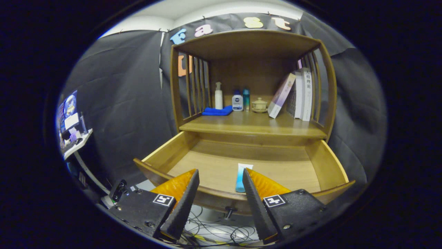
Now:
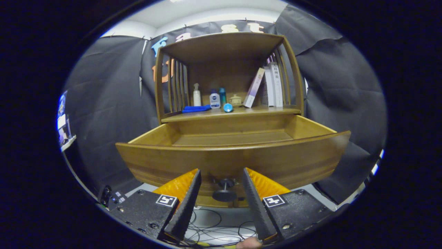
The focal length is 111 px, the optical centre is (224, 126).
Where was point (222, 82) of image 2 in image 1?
[247, 82]
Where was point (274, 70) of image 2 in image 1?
[307, 78]
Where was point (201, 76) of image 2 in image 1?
[224, 73]
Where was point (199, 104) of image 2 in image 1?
[220, 106]
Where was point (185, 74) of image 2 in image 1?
[206, 71]
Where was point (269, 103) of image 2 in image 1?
[295, 115]
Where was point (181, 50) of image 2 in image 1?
[199, 47]
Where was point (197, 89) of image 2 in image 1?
[219, 88]
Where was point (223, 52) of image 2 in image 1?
[249, 49]
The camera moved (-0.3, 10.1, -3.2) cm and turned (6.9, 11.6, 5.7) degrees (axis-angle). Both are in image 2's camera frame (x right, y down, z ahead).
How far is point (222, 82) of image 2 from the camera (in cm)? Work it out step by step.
In image 1: (247, 82)
Lens distortion: too large to triangulate
Estimated depth ≈ 66.7 cm
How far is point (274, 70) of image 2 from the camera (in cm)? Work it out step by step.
In image 1: (307, 78)
Lens distortion: too large to triangulate
Estimated depth ≈ 44.5 cm
